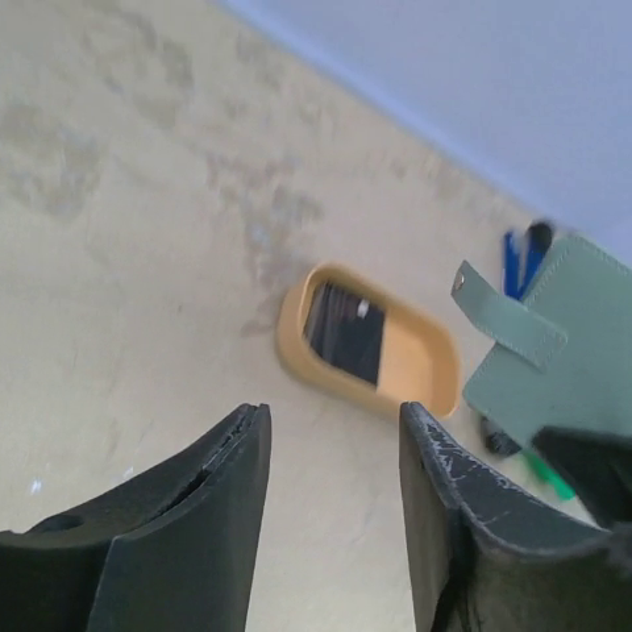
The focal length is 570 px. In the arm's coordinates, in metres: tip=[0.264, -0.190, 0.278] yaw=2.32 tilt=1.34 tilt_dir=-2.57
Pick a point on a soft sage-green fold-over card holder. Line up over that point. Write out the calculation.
Soft sage-green fold-over card holder: pixel (599, 341)
Where the gripper would land: (67, 515)
Gap right in the image ~ 0.148 m
Gap up in the image ~ 0.063 m
Image right, in the arm's axes = (cos(yaw), sin(yaw)) = (cos(2.32), sin(2.32)) = (-0.681, 0.732)
Image up, in the arm's axes = (-sin(yaw), cos(yaw)) = (-0.732, -0.681)
Move = gap right * image right + gap up * image up = 0.148 * (-0.681, 0.732) + 0.063 * (-0.732, -0.681) = (-0.147, 0.065) m
Target = tip + move = (0.264, -0.190) + (-0.147, 0.065) = (0.117, -0.125) m
Distance to move = sqrt((-0.147)**2 + 0.065**2) = 0.161 m
Lined up to begin with (within 0.02 m)? 0.161 >= 0.02, so no
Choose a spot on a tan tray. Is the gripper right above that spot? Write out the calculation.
Tan tray: pixel (418, 374)
Where the gripper would land: (67, 515)
Gap right in the image ~ 0.296 m
Gap up in the image ~ 0.161 m
Image right, in the arm's axes = (cos(yaw), sin(yaw)) = (cos(2.32), sin(2.32)) = (-0.681, 0.732)
Image up, in the arm's axes = (-sin(yaw), cos(yaw)) = (-0.732, -0.681)
Move = gap right * image right + gap up * image up = 0.296 * (-0.681, 0.732) + 0.161 * (-0.732, -0.681) = (-0.319, 0.107) m
Target = tip + move = (0.264, -0.190) + (-0.319, 0.107) = (-0.055, -0.083) m
Distance to move = sqrt((-0.319)**2 + 0.107**2) = 0.336 m
Lined up (within 0.02 m)? 0.336 >= 0.02, so no
